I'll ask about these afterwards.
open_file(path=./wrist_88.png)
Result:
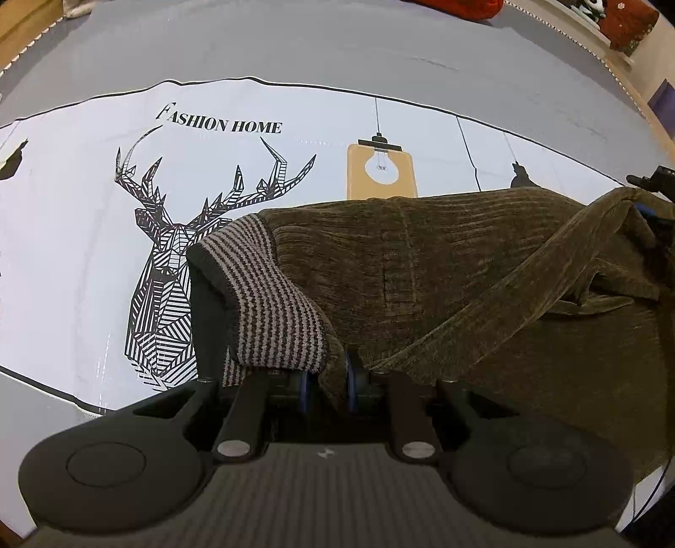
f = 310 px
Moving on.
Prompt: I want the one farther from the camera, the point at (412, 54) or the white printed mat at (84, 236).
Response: The point at (412, 54) lies farther out.

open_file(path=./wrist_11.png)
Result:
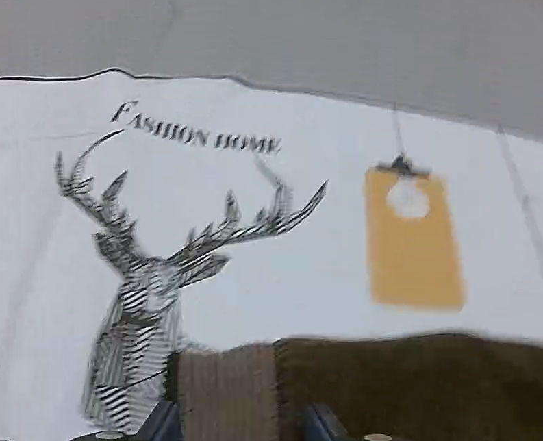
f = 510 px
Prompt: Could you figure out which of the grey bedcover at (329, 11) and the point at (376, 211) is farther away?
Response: Looks like the grey bedcover at (329, 11).

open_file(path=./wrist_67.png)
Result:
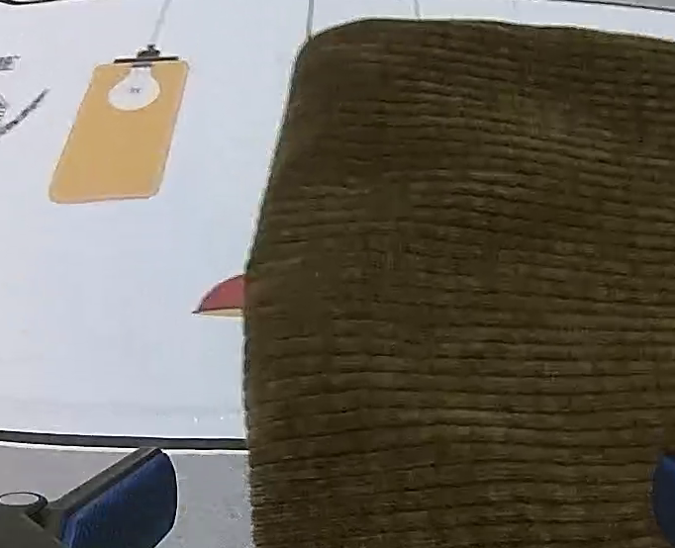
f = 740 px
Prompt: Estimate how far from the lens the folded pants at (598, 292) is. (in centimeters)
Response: 24.4 centimeters.

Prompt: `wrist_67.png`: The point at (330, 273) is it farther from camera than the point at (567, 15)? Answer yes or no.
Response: No

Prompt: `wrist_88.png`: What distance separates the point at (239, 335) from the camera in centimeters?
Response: Its depth is about 10.6 centimeters.

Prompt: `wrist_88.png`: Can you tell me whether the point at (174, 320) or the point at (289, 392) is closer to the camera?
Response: Should be the point at (289, 392).

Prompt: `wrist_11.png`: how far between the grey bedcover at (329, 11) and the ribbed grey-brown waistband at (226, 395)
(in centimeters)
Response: Roughly 46.2 centimeters in a straight line.

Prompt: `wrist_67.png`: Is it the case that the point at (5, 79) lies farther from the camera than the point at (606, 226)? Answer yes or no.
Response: Yes

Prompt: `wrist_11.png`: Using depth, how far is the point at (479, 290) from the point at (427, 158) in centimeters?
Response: Roughly 12.1 centimeters.

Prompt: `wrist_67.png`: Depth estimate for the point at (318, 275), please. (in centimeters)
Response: 24.7 centimeters, roughly.

